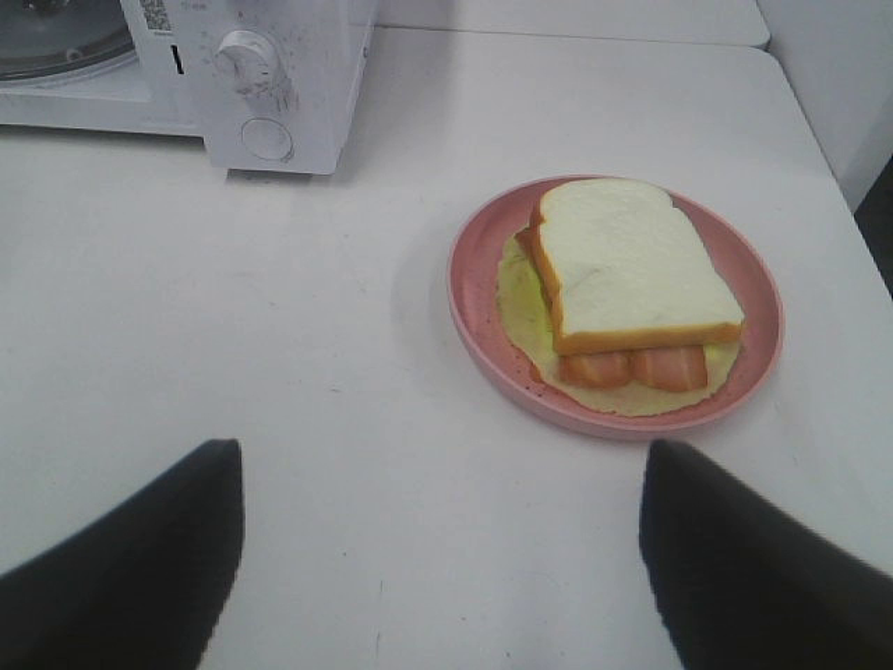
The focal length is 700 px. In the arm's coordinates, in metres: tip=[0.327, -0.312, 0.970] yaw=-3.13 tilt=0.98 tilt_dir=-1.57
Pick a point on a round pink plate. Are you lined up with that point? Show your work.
Round pink plate: pixel (475, 299)
Going straight down, the gripper lands: below the image
Error right in the image: about 0.032 m
Error up in the image: about 0.225 m
Image right, in the arm's axes = (cos(yaw), sin(yaw)) = (cos(-3.13), sin(-3.13)) = (-1.000, -0.012)
Image up, in the arm's axes = (-sin(yaw), cos(yaw)) = (0.012, -1.000)
Move = error right * image right + error up * image up = 0.032 * (-1.000, -0.012) + 0.225 * (0.012, -1.000) = (-0.029, -0.225) m
Goal = tip + move = (0.327, -0.312) + (-0.029, -0.225) = (0.298, -0.537) m
Distance to move = sqrt((-0.029)^2 + (-0.225)^2) = 0.227 m
Lined up (within 0.02 m)? 0.227 >= 0.02, so no
